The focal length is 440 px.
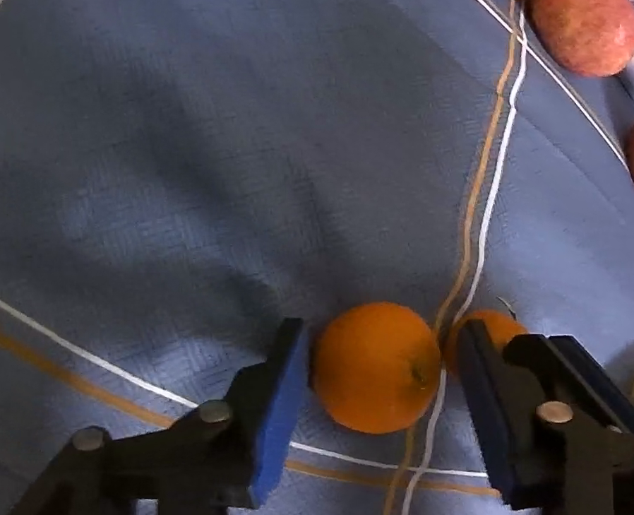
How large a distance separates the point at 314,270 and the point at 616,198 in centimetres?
22.8

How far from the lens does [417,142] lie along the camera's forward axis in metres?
0.16

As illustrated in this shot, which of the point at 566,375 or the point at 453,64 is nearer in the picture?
the point at 566,375

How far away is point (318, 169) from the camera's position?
0.453 ft

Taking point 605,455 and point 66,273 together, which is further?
point 66,273

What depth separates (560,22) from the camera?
0.638 ft

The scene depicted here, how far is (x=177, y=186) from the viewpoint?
11.7 cm

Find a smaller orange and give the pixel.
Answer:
[496,330]

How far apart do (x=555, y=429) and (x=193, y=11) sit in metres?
0.15

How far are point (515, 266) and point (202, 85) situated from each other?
0.488ft

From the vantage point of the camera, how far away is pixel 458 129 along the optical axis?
0.556 feet

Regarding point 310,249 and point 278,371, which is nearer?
point 278,371

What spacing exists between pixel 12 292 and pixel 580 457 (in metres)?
0.13

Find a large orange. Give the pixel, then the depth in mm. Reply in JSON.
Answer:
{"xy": [376, 366], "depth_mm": 112}

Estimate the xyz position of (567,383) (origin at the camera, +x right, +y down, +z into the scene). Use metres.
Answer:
(0.070, 0.038, 0.106)

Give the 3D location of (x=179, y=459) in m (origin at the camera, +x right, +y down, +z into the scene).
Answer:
(-0.026, 0.037, 0.070)

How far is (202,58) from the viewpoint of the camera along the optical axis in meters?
0.12

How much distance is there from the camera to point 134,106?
0.11 meters

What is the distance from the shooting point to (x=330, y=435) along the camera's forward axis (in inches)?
5.24
